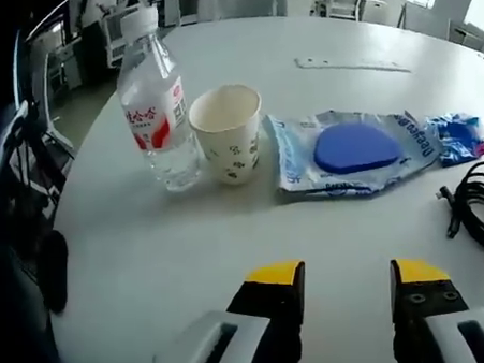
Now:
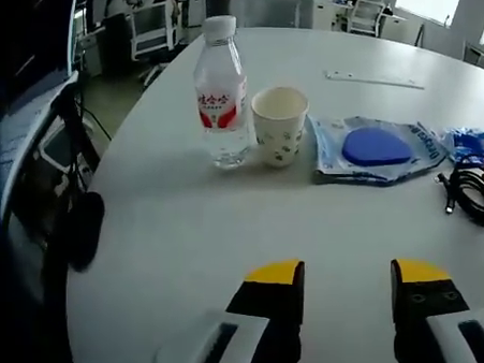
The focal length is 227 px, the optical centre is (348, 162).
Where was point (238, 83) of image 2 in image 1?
[167, 90]
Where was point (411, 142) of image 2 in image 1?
[399, 137]
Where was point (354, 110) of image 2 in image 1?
[329, 102]
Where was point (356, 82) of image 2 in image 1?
[332, 69]
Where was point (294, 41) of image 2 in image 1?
[265, 30]
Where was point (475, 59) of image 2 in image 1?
[461, 39]
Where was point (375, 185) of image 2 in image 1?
[355, 198]
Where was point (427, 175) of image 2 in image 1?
[420, 178]
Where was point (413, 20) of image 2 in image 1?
[394, 3]
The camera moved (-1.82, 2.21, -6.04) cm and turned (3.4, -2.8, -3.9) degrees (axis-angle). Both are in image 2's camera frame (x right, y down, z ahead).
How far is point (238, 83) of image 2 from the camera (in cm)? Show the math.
Match in image 1: (167, 90)
Lens distortion: too large to triangulate
Estimated depth ≈ 19.7 cm
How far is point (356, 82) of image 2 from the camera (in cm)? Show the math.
Match in image 1: (332, 69)
Lens distortion: too large to triangulate
Estimated depth ≈ 52.4 cm
